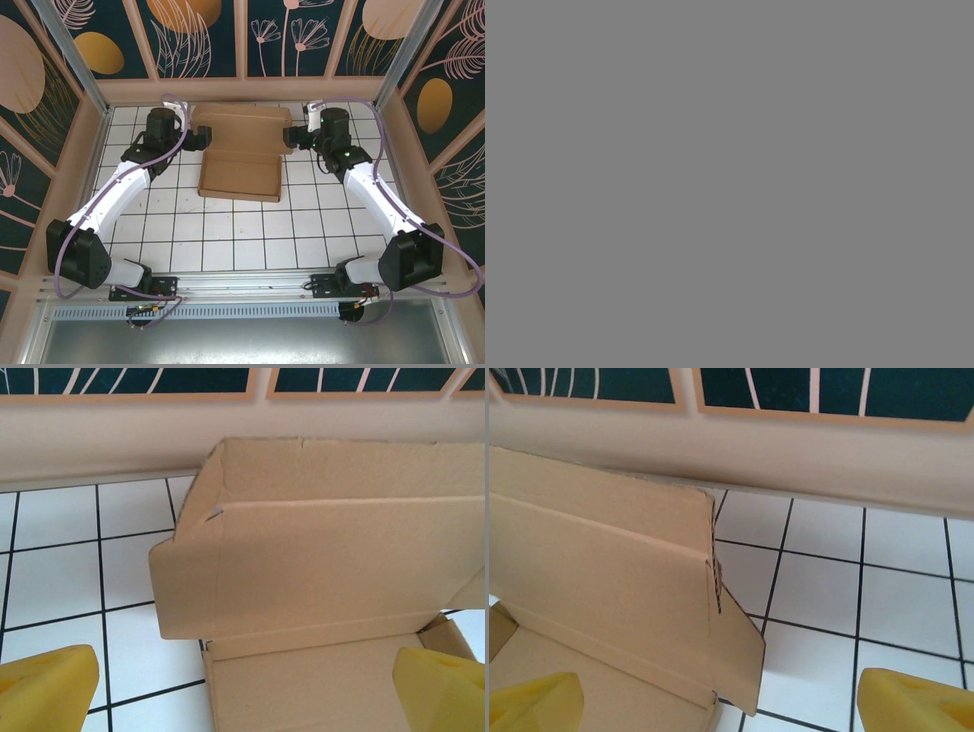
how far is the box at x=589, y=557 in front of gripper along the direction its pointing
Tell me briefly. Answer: Around 13.0 cm forward.
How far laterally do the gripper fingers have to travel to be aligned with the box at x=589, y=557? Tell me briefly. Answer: About 8.5 cm left, I think.
